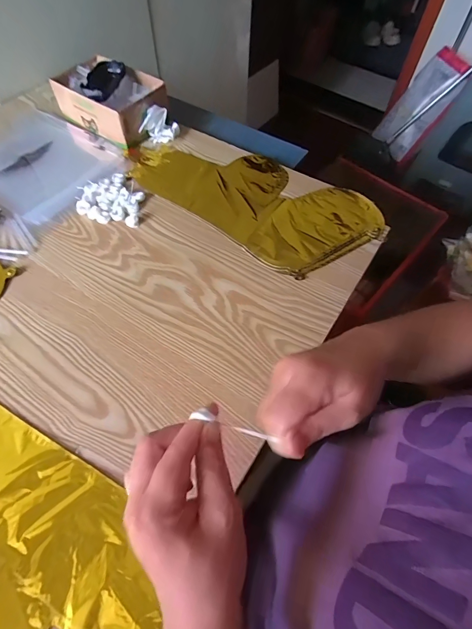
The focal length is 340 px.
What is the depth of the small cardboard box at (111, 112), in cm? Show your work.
Opposite edges: (49, 79), (141, 123)
Physical size ≈ 19.2 cm
Size in pixels = √((141 - 49)² + (123 - 79)²) = 102 px
Distance from the camera = focal length × physical size / size in pixels = 340 × 19.2 / 102 = 64.0 cm
